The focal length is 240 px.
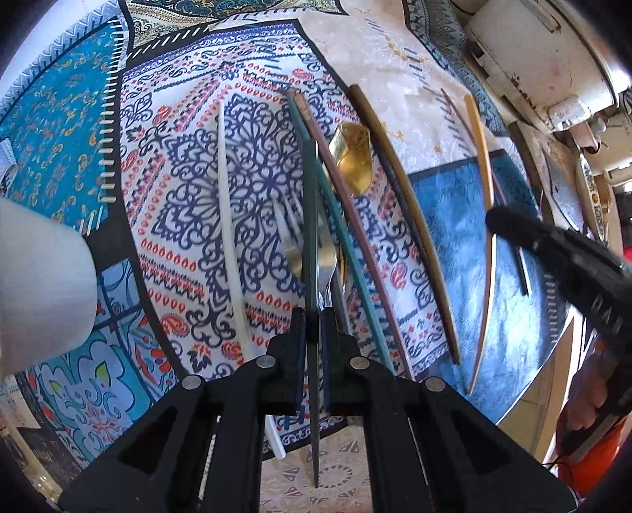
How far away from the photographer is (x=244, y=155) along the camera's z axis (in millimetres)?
133

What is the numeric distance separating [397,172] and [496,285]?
0.452 feet

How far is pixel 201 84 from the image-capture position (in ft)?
0.423

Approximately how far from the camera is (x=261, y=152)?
0.136 metres

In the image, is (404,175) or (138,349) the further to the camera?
(404,175)

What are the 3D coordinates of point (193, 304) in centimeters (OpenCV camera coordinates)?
(-6.7, 2.7, 11.9)

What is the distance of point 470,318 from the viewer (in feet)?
0.535

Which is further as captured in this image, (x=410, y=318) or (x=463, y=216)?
(x=463, y=216)

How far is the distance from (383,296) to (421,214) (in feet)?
0.198

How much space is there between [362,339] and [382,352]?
15mm

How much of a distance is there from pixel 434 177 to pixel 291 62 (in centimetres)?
14.6

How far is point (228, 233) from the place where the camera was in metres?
0.124

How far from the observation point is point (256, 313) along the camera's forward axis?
0.127 metres

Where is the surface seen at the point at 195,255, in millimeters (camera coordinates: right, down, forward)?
(-67, 1, 122)

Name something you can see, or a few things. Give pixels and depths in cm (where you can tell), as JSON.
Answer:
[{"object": "fork", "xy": [292, 241], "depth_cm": 13.4}, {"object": "white cup", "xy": [40, 292]}]

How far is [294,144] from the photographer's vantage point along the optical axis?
14.1cm

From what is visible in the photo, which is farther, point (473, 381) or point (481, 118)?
point (481, 118)

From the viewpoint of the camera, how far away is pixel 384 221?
15.1 cm
